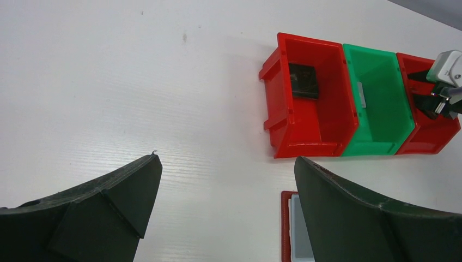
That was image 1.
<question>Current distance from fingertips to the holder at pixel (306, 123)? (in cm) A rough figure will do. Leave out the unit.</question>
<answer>30</answer>
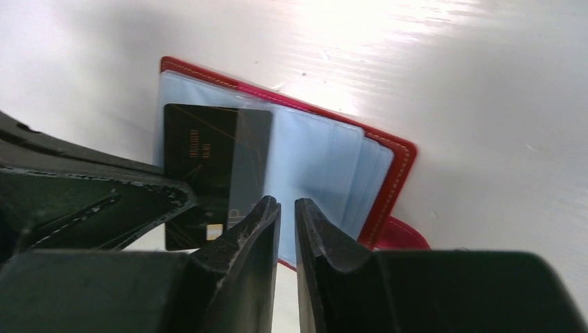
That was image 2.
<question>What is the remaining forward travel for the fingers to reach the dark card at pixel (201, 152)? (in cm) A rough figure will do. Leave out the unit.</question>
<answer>3</answer>
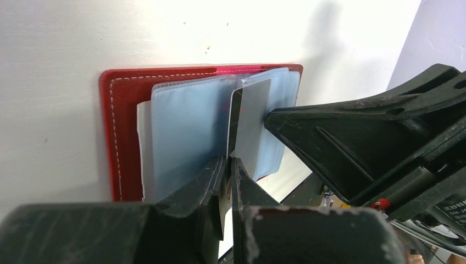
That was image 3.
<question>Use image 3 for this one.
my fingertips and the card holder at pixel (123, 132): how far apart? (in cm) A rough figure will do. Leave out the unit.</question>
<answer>7</answer>
